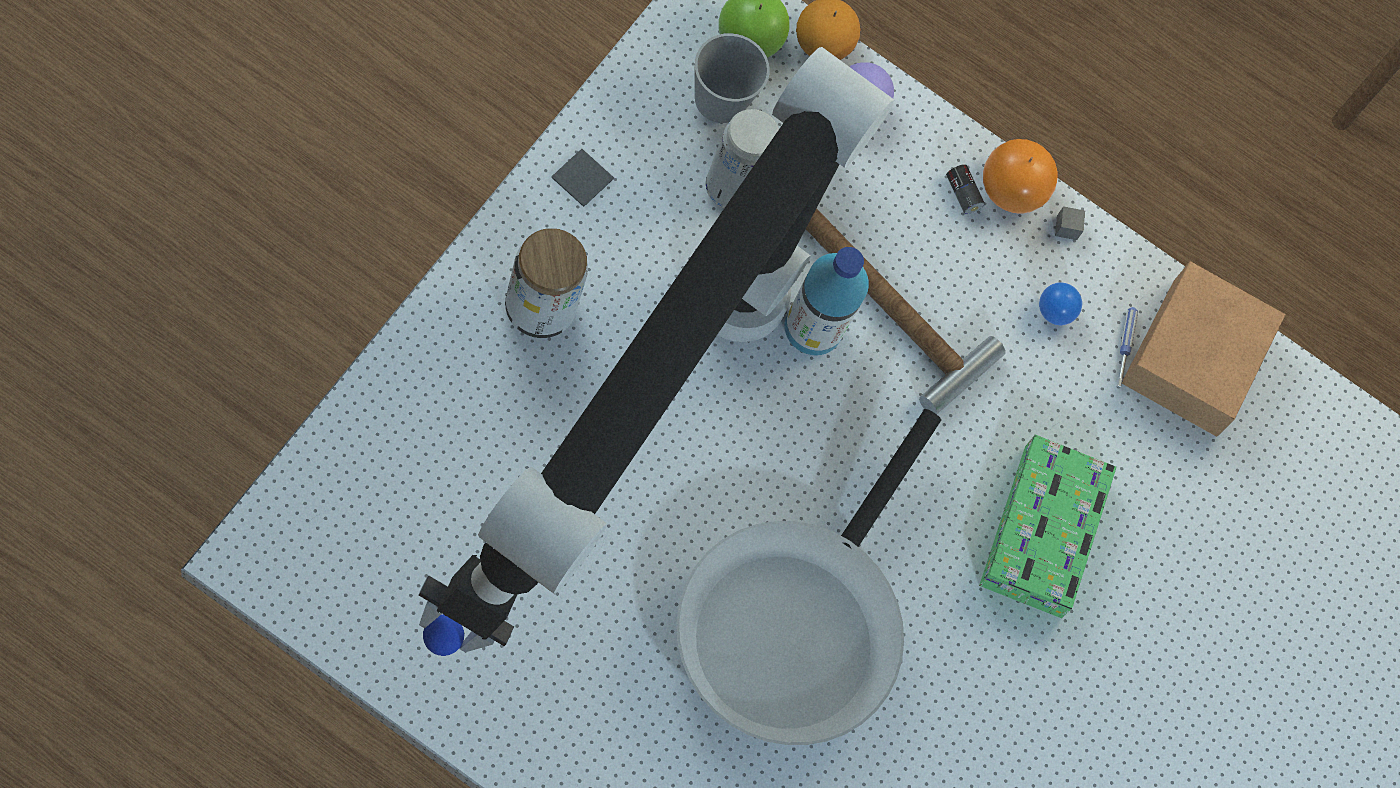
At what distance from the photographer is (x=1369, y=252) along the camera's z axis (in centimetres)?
398.4

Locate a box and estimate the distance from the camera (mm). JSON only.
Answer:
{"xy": [1048, 526], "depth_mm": 2837}

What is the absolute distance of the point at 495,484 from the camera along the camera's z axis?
279.9cm

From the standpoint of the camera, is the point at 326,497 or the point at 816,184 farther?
the point at 326,497

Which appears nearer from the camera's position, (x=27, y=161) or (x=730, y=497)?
(x=730, y=497)

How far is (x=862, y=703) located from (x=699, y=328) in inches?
20.72

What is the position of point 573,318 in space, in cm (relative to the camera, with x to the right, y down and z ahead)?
(-13.7, -8.1, 286.5)

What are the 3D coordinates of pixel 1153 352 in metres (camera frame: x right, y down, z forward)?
(0.497, -0.045, 2.910)

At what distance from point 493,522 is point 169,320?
141.0 centimetres

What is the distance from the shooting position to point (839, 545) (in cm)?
279.6

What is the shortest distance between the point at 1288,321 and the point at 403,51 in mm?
1358

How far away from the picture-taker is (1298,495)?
2.942 m

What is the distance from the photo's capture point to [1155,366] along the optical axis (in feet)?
9.529

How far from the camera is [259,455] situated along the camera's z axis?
360.0 centimetres

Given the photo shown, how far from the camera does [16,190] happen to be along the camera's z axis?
3.677m

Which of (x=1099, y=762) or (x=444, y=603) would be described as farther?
(x=1099, y=762)

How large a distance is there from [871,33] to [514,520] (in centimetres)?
179.7

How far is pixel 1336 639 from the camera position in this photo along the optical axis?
288.9 centimetres
